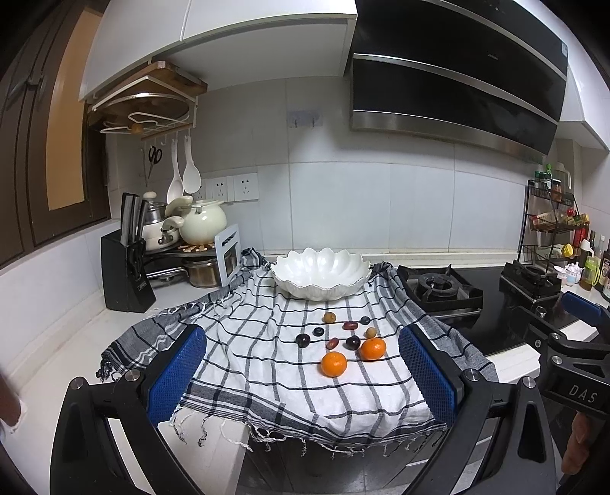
the spot at (109, 337) camera depth ... 17 inches.
closest to lens, the spot at (318, 420) or the spot at (377, 93) ... The spot at (318, 420).
range to the checked cloth at (266, 380) ... 14 inches.
depth gap the spot at (247, 335) vs the spot at (173, 375) ... 16 inches.
the white bowl at (322, 275)/the spot at (292, 344) closer to camera ... The spot at (292, 344).
the spot at (380, 428) distance from viewpoint ... 11 inches.
the white bowl at (322, 275) / the checked cloth at (266, 380) distance ... 17 inches.
